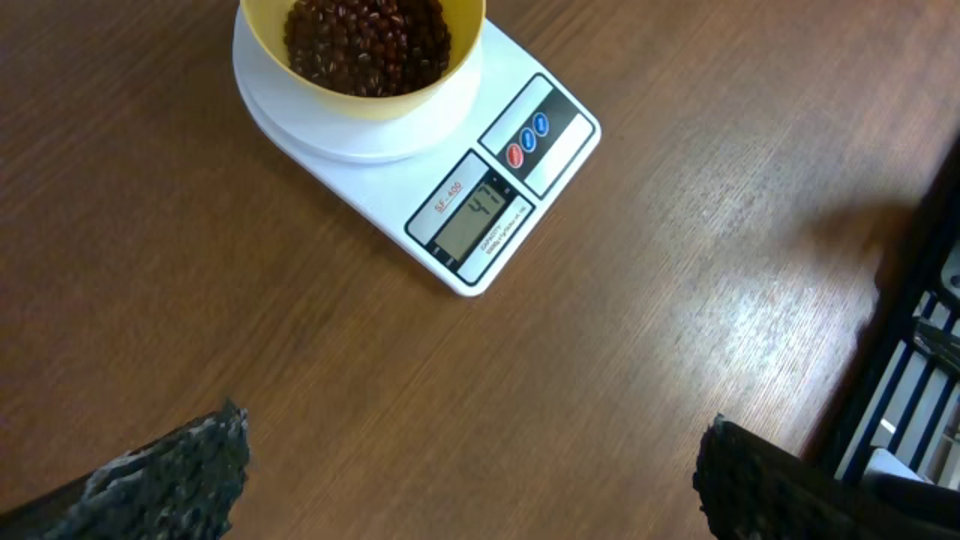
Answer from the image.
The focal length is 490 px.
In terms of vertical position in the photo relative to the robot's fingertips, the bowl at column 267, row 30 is further up.
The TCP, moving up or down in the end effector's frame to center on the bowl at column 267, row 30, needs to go 0.074 m up.
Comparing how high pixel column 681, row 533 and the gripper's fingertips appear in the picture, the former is lower.
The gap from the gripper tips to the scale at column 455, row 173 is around 0.225 m.
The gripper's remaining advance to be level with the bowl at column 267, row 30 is 0.203 m.
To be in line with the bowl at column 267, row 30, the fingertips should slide 0.108 m to the left.
